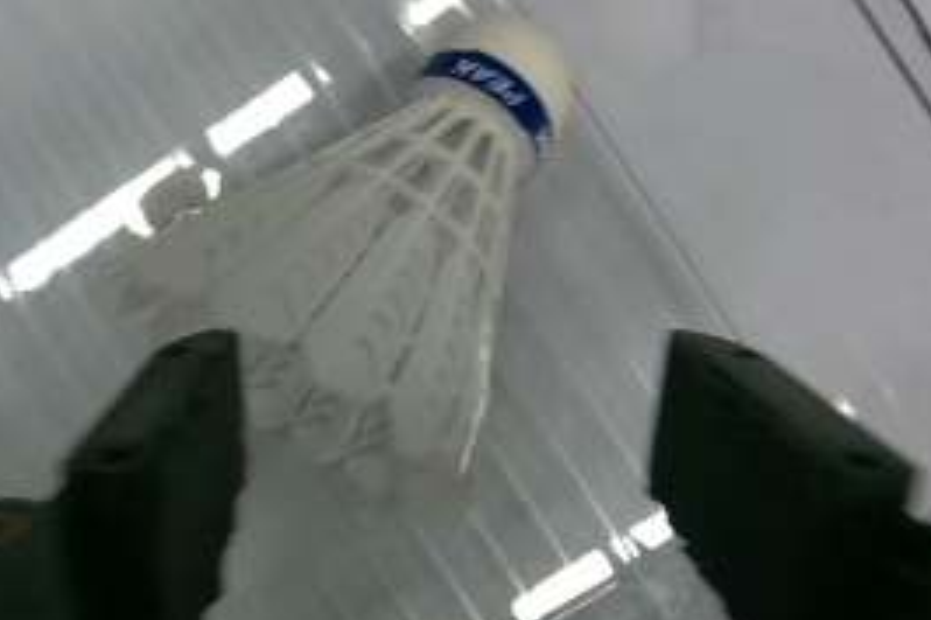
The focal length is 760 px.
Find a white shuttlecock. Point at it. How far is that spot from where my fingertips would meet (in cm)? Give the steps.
Where the fingertips would meet: pixel (450, 404), depth ≈ 11.2 cm
White shuttlecock: pixel (393, 292), depth ≈ 14.0 cm
Forward = object depth - fingertip depth = 14.0 - 11.2 = 2.8 cm
Right of the fingertips ≈ -0.8 cm
Down from the fingertips ≈ -1.9 cm
Distance = √(forward² + right² + down²) = √(2.8² + (-0.8)² + (-1.9)²) = 3.5 cm
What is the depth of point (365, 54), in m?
0.144
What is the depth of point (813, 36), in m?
0.140
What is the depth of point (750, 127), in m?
0.141
